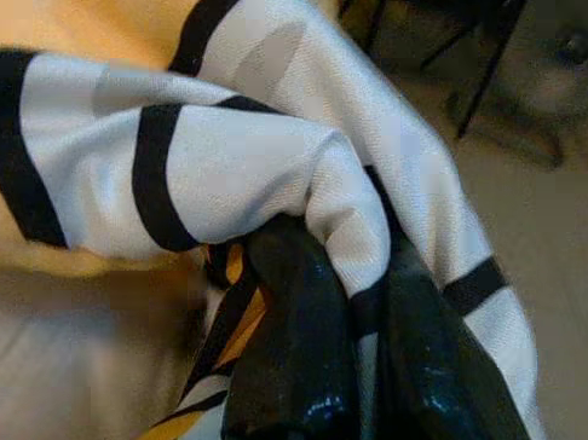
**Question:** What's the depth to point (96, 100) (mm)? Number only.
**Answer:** 90

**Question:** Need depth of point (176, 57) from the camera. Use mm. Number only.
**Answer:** 109

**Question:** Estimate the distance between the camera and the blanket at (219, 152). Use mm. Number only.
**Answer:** 87

